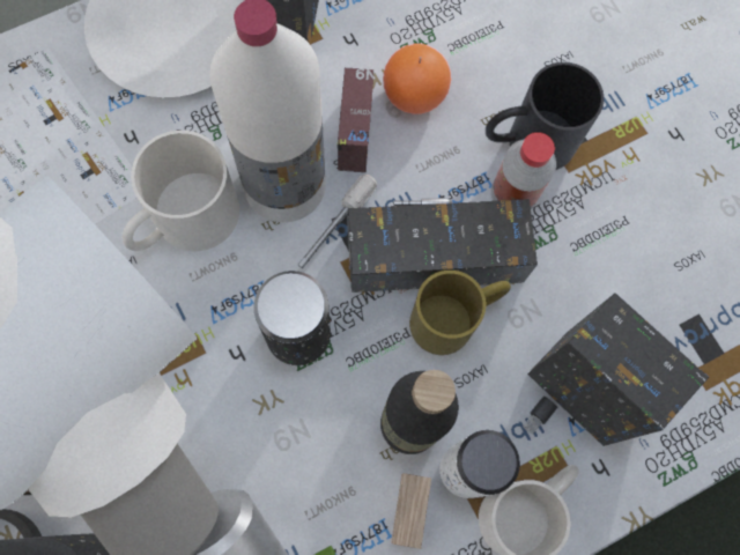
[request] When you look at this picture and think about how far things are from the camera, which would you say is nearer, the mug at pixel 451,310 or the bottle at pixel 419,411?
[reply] The bottle is closer to the camera.
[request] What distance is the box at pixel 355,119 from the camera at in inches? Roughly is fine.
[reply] Around 33 inches.
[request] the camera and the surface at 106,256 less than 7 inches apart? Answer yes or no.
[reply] no
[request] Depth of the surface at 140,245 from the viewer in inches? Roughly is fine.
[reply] 32 inches.
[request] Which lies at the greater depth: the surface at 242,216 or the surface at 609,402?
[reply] The surface at 242,216 is further away.
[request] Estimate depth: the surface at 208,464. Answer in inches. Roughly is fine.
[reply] The surface at 208,464 sits about 32 inches away.
